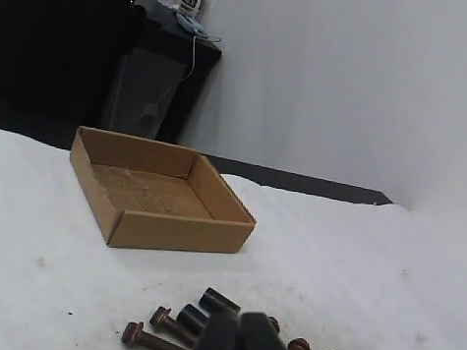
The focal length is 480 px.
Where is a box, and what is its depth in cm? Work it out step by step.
Location: (155, 196)
Endpoints: (79, 182), (253, 217)
Span in pixels = √((253 − 79)² + (217 − 182)²) = 177 px
Real span ≈ 18.3 cm
Depth = focal length × real span / span in pixels = 480 × 18.3 / 177 = 49.6 cm
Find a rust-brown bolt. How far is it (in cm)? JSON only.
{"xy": [162, 321], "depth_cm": 36.6}
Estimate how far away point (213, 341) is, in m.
0.099
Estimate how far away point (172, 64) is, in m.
1.539
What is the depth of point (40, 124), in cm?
57.0
